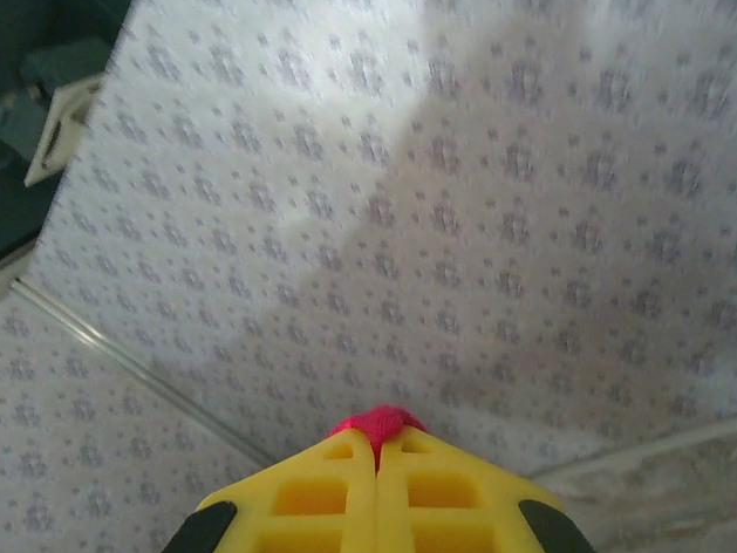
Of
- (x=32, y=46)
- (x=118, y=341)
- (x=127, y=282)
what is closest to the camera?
(x=127, y=282)

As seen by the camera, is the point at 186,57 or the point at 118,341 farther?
the point at 118,341

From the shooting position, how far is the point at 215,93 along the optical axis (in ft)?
1.876

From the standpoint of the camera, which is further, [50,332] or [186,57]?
[50,332]

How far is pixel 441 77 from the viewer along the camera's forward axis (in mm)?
495

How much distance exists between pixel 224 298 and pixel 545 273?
516mm

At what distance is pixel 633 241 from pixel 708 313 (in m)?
0.145

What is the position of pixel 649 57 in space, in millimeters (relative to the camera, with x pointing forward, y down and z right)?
(434, -211, 271)

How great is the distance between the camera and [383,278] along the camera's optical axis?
672 mm

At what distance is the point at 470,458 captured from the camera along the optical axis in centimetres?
7.6

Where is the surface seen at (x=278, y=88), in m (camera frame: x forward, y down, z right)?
(0.548, -0.226, -0.108)

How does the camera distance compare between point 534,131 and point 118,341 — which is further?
point 118,341

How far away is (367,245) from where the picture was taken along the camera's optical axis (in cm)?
64.6

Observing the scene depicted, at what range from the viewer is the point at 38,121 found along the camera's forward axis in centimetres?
284.9

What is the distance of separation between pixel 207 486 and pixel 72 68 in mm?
2990

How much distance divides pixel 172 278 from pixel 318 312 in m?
0.264

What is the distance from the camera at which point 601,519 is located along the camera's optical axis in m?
0.679

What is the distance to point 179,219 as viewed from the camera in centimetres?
70.7

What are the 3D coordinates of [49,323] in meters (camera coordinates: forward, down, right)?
(0.898, 0.094, -0.629)

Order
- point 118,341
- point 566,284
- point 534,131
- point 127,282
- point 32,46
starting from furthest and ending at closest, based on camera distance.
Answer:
point 32,46, point 118,341, point 127,282, point 566,284, point 534,131

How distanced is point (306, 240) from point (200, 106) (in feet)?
0.737

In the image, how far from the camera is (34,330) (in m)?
0.874

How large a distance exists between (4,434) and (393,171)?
78.6cm
